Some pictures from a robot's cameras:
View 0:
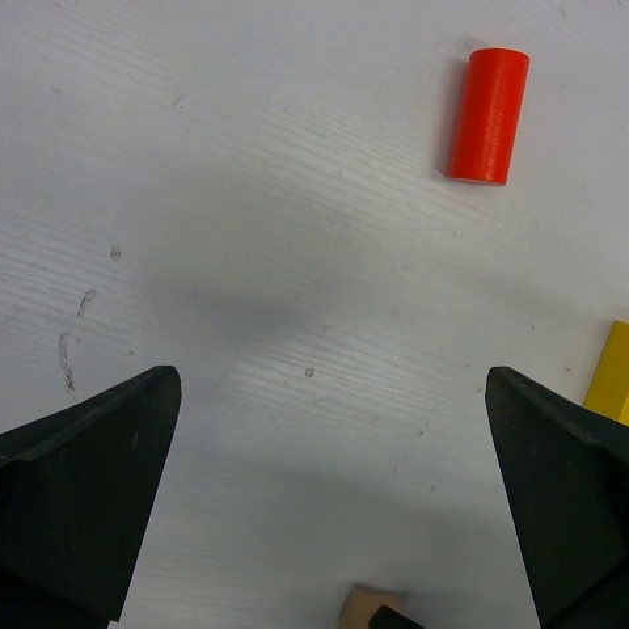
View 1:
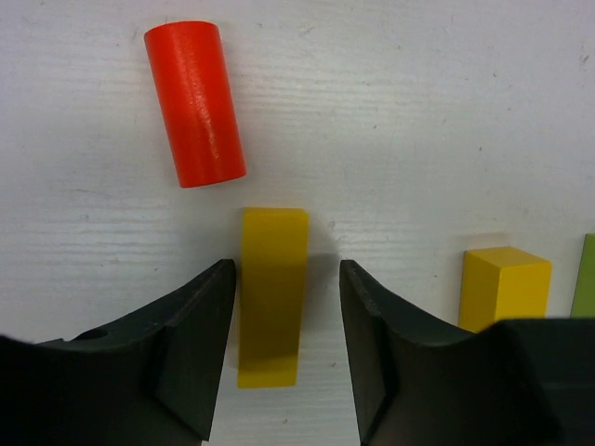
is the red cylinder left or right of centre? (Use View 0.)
right
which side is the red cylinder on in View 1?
left
